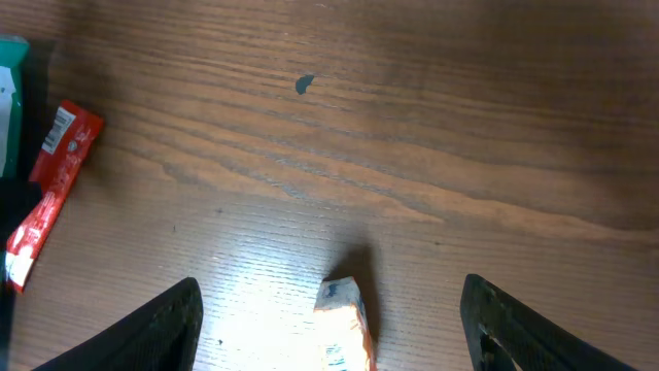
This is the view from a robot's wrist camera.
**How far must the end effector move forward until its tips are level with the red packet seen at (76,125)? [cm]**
Something like 17.0 centimetres.

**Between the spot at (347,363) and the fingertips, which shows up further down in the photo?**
The spot at (347,363) is further down in the photo.

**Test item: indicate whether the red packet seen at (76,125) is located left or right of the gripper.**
Pretty sure it's left.

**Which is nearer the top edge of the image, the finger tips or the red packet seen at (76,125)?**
The red packet seen at (76,125) is nearer the top of the image than the finger tips.

